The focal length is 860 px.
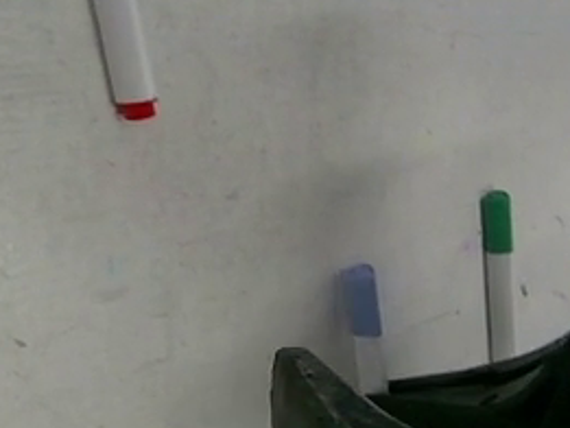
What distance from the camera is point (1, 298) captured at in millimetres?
252

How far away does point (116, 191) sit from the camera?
0.277 meters

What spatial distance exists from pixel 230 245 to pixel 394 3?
0.123 metres

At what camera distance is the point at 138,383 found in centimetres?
29.9

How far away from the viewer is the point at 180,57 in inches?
11.26

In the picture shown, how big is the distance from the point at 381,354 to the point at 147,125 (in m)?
0.174

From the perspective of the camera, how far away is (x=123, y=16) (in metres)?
0.256

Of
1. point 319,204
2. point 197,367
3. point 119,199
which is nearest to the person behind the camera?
point 119,199

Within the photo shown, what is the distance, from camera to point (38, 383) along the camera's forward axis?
267 mm

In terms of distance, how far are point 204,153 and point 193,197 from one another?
0.016 m

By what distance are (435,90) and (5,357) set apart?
0.743 feet

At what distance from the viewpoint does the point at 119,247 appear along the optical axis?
281 mm

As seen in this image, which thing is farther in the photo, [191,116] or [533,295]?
[533,295]

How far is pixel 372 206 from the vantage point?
376 millimetres

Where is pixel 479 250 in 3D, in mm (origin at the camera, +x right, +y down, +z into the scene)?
(95, 19, 446)

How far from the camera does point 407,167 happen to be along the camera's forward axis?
38.9cm

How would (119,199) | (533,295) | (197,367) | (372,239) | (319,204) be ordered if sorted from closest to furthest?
(119,199) → (197,367) → (319,204) → (372,239) → (533,295)

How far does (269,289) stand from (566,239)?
0.776ft

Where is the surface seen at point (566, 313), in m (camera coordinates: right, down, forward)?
(0.163, 0.059, 0.531)

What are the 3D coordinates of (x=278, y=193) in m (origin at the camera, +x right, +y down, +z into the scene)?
(-0.003, -0.008, 0.333)

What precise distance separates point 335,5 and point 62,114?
0.127 meters

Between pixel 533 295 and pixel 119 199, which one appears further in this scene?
pixel 533 295

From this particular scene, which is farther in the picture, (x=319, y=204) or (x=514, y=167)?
(x=514, y=167)
